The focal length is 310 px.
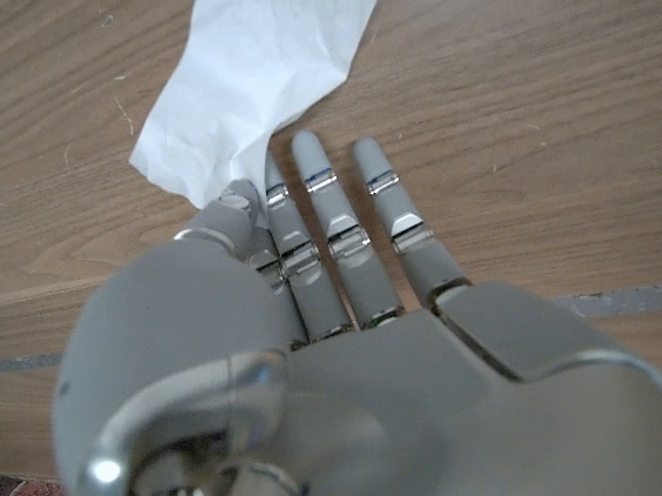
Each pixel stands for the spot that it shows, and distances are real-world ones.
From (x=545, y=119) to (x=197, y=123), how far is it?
167 millimetres

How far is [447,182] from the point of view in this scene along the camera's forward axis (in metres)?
0.173

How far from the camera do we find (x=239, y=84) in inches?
5.69

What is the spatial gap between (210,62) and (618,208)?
0.705 feet

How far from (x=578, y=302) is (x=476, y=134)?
4.70 inches

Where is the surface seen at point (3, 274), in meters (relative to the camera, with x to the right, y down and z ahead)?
(-0.287, 0.022, 0.236)

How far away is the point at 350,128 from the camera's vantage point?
16.2 cm

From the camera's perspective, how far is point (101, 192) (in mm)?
190

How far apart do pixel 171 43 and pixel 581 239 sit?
0.767ft

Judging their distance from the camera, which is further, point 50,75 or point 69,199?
point 69,199

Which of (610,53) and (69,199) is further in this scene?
(69,199)

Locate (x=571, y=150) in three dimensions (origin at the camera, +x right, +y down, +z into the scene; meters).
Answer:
(0.113, -0.042, 0.162)

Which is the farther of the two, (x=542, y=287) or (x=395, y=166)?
(x=542, y=287)

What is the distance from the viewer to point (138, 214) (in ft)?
0.642

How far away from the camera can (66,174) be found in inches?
7.30

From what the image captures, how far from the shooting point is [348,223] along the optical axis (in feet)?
0.404

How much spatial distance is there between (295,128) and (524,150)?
0.113m

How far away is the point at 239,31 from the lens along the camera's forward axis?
0.143m

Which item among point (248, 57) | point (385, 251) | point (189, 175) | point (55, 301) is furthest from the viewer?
point (55, 301)

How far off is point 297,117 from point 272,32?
1.42 inches

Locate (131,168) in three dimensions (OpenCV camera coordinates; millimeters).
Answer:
(-126, -46, 180)

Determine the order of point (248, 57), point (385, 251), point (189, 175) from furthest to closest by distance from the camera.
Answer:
point (385, 251) → point (189, 175) → point (248, 57)

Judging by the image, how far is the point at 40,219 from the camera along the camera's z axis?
20.5 cm
